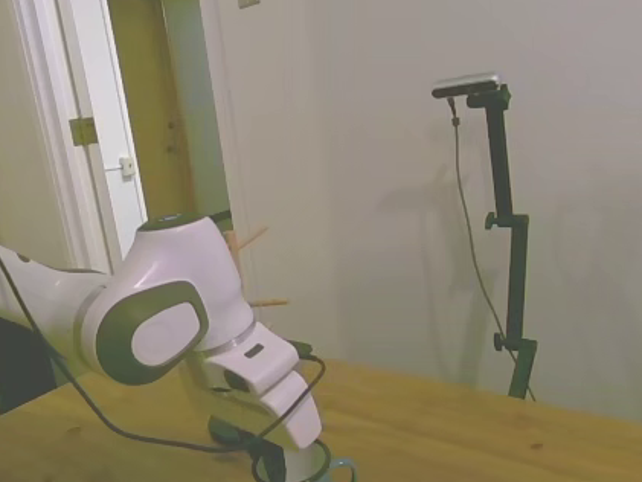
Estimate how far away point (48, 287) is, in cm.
59.4
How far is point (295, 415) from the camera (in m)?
0.589
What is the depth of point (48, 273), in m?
0.597
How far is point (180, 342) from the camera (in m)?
0.546
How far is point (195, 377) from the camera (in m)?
0.629
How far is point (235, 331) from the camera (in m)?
0.603
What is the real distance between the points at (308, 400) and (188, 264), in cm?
18.2
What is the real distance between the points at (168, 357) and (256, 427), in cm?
15.8
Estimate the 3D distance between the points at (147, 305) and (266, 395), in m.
0.149
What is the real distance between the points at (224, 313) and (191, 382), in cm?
15.5
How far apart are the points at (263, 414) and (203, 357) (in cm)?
8.6
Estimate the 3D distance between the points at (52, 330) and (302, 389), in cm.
25.3
